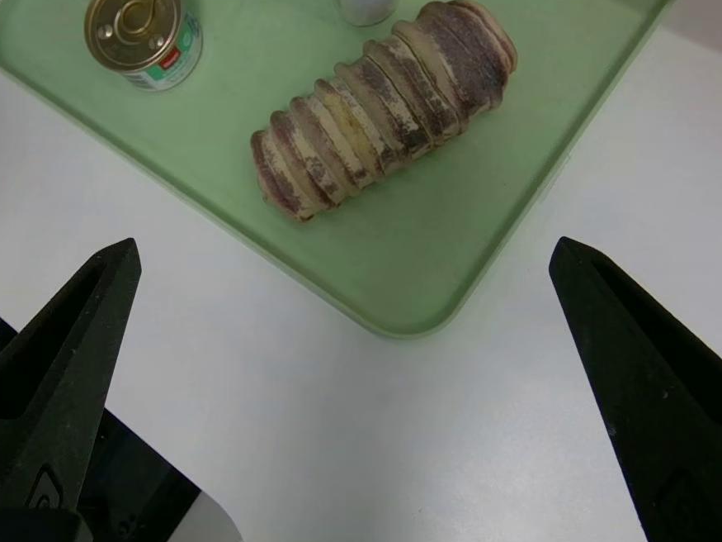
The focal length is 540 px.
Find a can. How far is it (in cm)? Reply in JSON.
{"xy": [140, 26], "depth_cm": 32.3}
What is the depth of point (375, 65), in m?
0.281
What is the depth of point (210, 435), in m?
0.330
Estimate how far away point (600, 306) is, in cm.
9.8
